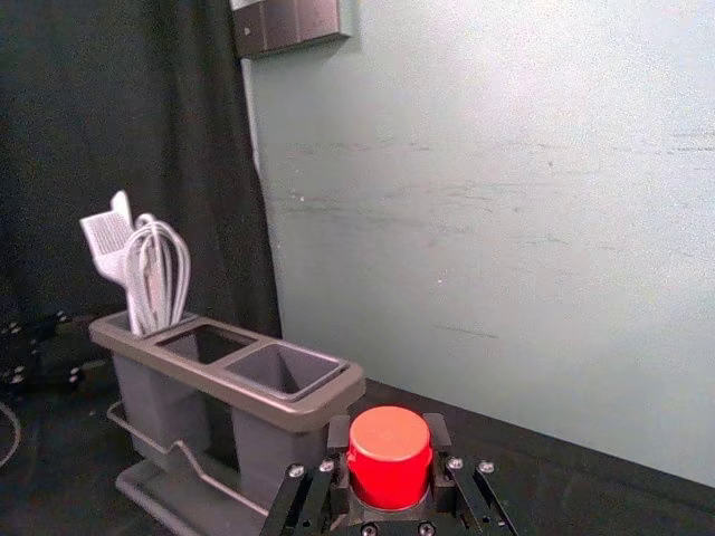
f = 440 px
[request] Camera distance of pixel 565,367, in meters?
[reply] 0.709m
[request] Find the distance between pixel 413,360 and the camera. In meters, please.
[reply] 0.878m
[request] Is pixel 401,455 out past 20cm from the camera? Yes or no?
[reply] No
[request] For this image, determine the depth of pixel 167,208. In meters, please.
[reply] 0.898m
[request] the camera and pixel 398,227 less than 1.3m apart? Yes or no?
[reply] Yes
